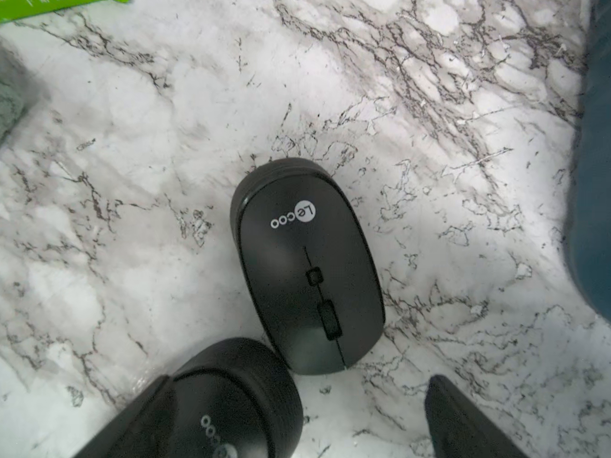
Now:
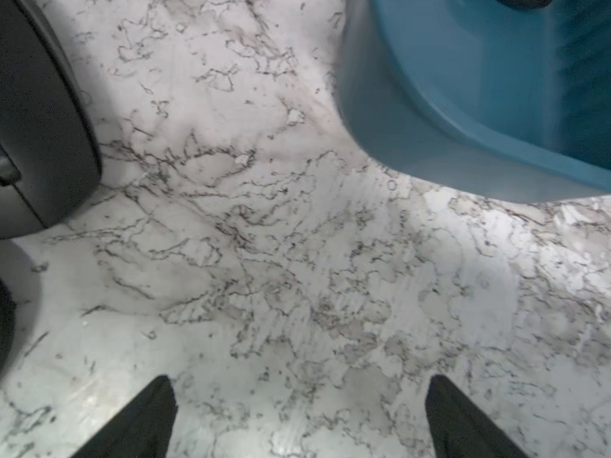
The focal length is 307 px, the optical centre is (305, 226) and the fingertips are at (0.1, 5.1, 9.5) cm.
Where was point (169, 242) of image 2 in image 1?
[418, 380]
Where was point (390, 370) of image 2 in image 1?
out of view
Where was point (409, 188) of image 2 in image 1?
out of view
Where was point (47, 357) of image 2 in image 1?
out of view
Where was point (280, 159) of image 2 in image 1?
[510, 310]
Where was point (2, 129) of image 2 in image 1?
[337, 301]
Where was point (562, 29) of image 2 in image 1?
out of view
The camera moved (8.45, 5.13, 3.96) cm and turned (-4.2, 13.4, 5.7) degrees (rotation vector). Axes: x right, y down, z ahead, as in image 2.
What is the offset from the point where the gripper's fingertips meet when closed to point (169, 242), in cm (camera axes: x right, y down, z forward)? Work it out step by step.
In image 1: (418, 380)
Lens distortion: small
Without the rotation = (418, 380) rotated by (4.2, -13.4, -5.7) degrees = (352, 337)
Shift in x = 352 - 169 = 183 px
Pixels from centre = 352 - 305 = 47 px
Depth = (focal length * move right - pixels from centre * move ahead) / shift = (307 * 8.45 - 47 * 3.96) / 183 = (2594.15 - 186.12) / 183 = 2408.03 / 183 = 13.2 cm
Right of the camera = (x - centre x) * depth / focal length = (169 - 305) * 13.2 / 307 = -5.8 cm
Down from the camera = (y - centre y) * depth / focal length = (242 - 226) * 13.2 / 307 = 0.7 cm
Offset = (right, down, depth) - fingertips = (-5.8, 0.7, 13.2) - (0.1, 5.1, 9.5) = (-5.9, -4.4, 3.7) cm
Between the fingers? no
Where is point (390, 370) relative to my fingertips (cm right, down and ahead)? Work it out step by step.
In image 1: out of view, so can't triangulate
Estimated depth ≈ 14.8 cm
Right of the camera ≈ 4.1 cm
Down from the camera ≈ 6.5 cm
Offset = (right, down, depth) - fingertips = (4.1, 6.5, 14.8) - (0.1, 5.1, 9.5) = (4.0, 1.4, 5.3) cm
Between the fingers? no
